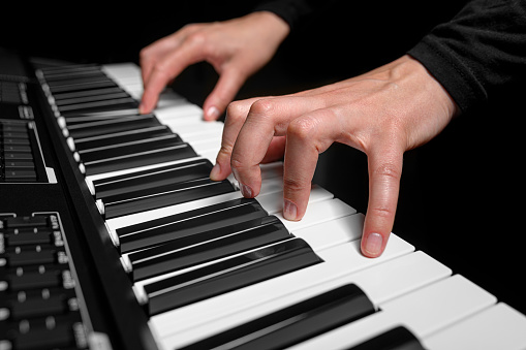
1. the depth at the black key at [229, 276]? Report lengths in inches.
13.2 inches from the camera.
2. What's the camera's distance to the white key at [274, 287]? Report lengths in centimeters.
That's 33.3 centimeters.
